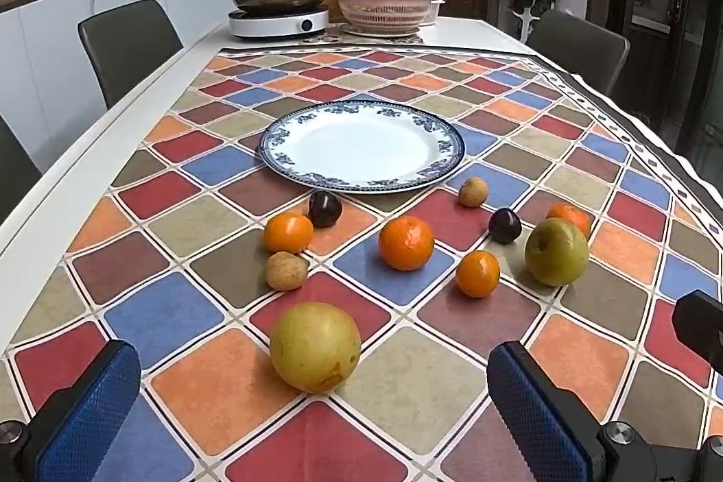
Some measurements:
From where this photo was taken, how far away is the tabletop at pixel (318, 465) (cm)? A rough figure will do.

19 centimetres

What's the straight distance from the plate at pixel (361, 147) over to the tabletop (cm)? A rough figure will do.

33 centimetres

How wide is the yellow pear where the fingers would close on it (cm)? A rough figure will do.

5 centimetres

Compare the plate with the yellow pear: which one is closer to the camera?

The yellow pear

